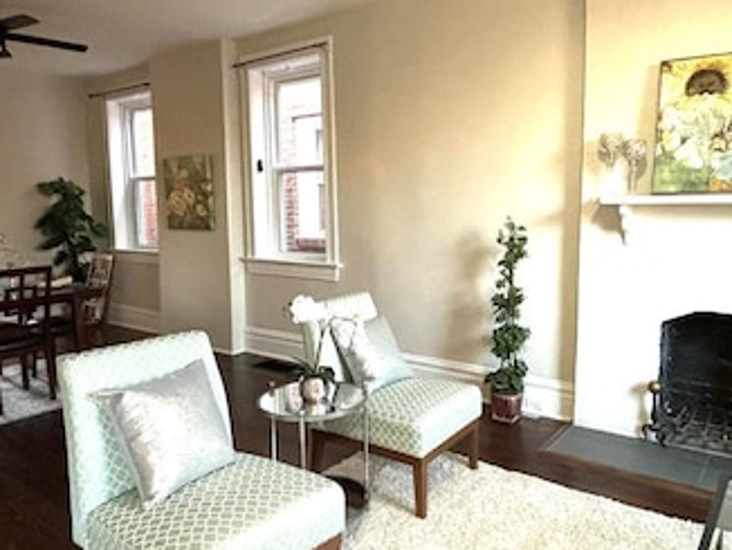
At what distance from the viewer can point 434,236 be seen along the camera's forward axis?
404 cm

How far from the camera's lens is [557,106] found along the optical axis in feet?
11.1

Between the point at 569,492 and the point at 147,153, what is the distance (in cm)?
581

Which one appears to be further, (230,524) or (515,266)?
(515,266)

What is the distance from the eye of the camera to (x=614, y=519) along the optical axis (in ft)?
7.89

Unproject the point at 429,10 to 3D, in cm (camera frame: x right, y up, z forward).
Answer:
(45, 180, 386)

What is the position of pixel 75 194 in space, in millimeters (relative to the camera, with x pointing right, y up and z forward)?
(-3213, 912, 6703)

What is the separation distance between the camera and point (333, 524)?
1896mm

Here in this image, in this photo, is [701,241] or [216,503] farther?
[701,241]

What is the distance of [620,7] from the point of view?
3.01 meters

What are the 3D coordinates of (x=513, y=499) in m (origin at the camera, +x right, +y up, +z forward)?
(0.68, -1.02, 2.61)

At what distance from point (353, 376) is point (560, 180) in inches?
68.9

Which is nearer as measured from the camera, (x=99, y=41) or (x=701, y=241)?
(x=701, y=241)

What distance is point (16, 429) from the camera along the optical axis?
12.1ft

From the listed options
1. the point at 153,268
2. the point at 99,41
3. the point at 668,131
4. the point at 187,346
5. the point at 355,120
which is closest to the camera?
the point at 187,346

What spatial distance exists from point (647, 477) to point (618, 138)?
1.75m

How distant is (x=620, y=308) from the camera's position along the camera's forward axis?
3.18m

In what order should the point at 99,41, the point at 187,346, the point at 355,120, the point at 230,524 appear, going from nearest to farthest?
the point at 230,524 < the point at 187,346 < the point at 355,120 < the point at 99,41

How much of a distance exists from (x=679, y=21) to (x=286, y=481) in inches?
114

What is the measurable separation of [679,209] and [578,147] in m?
0.69

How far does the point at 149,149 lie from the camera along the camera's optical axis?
21.9ft

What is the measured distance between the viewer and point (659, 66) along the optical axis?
2916mm

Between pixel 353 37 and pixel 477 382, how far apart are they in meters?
2.68
